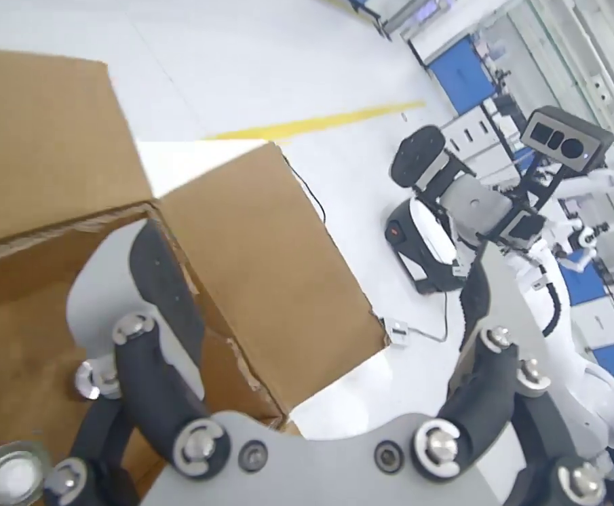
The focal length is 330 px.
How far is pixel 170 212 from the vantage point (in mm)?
288

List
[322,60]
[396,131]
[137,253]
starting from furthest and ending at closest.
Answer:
[396,131] > [322,60] > [137,253]

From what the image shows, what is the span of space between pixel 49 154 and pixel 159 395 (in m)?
0.234

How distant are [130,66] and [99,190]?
138.3cm

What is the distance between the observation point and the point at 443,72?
466.9 cm

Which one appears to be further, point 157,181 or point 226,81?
point 226,81

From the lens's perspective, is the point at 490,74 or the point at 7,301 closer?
the point at 7,301

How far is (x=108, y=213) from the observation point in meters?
0.255

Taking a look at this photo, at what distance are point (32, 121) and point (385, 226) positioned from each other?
2.255 metres

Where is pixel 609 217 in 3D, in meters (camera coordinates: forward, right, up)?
(4.813, 4.882, 0.554)

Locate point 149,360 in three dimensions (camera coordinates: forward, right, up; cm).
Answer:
(7.6, -3.6, -2.5)

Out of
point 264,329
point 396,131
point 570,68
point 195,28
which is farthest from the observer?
point 570,68

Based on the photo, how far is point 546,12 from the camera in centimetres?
421.7

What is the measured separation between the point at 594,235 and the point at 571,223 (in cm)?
35.1

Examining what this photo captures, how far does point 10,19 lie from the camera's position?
3.265 feet

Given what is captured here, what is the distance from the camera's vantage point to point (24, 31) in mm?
1019

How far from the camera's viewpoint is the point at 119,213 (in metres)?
0.263

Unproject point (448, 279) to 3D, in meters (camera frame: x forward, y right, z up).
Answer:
(1.995, 0.878, -0.167)

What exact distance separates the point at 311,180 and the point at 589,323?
5.684 metres

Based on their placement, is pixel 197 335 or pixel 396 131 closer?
pixel 197 335

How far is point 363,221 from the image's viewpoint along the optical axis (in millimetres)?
2184

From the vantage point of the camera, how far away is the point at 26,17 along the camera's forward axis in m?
1.038

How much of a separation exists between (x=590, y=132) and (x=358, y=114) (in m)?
2.697
